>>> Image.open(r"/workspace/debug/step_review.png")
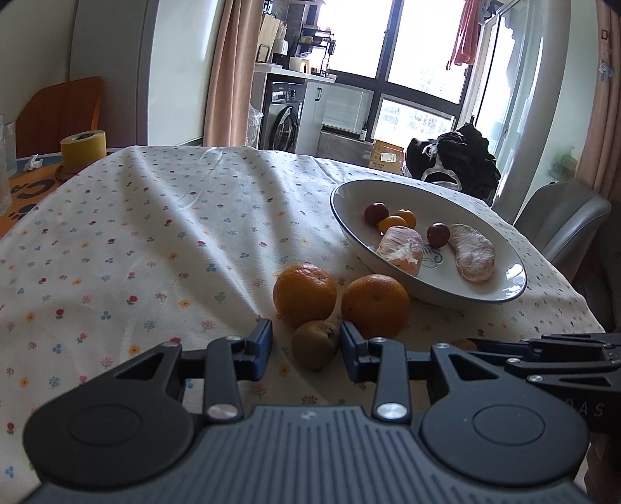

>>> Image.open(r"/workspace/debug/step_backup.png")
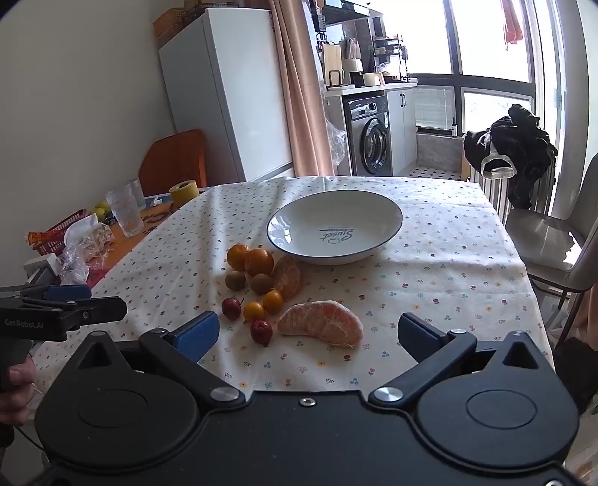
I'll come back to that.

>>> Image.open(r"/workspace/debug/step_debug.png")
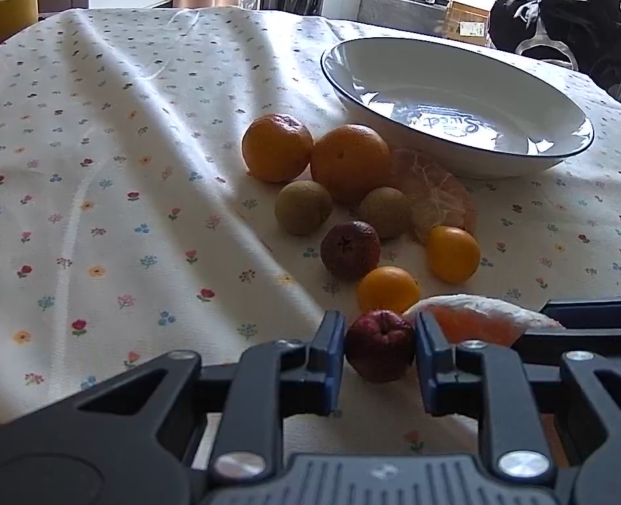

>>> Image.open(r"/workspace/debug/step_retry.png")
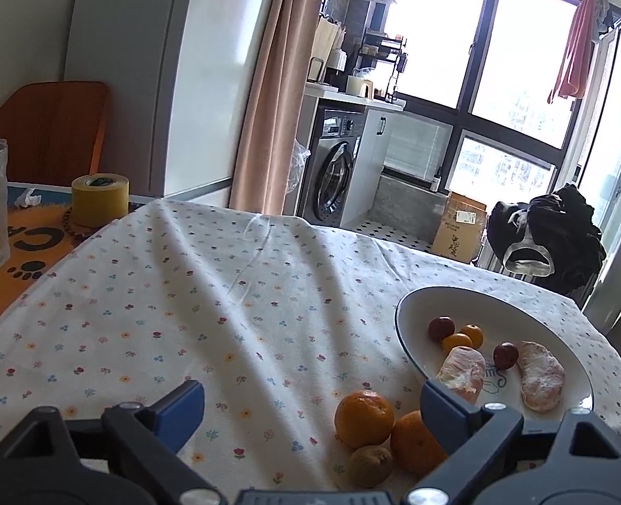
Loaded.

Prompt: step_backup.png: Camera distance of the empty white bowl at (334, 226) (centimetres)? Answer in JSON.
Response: {"result_cm": 46.6}

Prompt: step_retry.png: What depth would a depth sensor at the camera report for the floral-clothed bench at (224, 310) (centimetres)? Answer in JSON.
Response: {"result_cm": 32.2}

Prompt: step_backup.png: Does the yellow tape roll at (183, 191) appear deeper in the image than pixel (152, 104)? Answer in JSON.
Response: {"result": false}

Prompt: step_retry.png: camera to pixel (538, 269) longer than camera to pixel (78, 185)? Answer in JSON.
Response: {"result": true}

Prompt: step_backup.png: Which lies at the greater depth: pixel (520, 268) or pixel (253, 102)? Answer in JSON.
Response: {"result": "pixel (253, 102)"}

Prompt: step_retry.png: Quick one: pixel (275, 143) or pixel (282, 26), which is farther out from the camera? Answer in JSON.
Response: {"result": "pixel (275, 143)"}

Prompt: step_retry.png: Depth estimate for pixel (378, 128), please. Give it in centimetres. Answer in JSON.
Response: {"result_cm": 242.5}

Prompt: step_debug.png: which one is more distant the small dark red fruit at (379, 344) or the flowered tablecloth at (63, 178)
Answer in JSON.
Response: {"result": "flowered tablecloth"}

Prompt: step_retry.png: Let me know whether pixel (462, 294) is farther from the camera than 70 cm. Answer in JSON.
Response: {"result": false}

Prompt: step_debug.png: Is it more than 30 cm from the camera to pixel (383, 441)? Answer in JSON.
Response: {"result": false}

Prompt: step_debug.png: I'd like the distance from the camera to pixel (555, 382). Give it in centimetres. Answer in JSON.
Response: {"result_cm": 8.6}

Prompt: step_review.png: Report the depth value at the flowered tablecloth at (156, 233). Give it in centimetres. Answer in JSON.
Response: {"result_cm": 22.5}

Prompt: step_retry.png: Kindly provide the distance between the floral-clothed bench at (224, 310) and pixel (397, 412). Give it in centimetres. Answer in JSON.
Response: {"result_cm": 16.4}

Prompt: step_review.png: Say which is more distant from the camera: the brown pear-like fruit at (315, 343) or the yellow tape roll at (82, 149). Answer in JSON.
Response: {"result": "yellow tape roll"}

